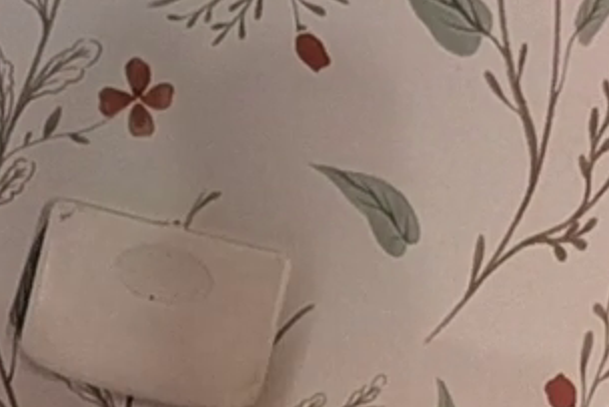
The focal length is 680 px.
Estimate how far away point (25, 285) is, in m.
0.13
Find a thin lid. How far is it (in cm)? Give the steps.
Location: (151, 305)
Opposite edges: (30, 283), (274, 340)
Size in the image = sqrt((274 - 30)^2 + (340 - 283)^2) = 251 px
True size ≈ 5.1 cm
Depth = focal length * true size / size in the image = 680 * 5.1 / 251 = 13.8 cm
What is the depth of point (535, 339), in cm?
13.8
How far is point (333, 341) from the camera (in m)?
0.14
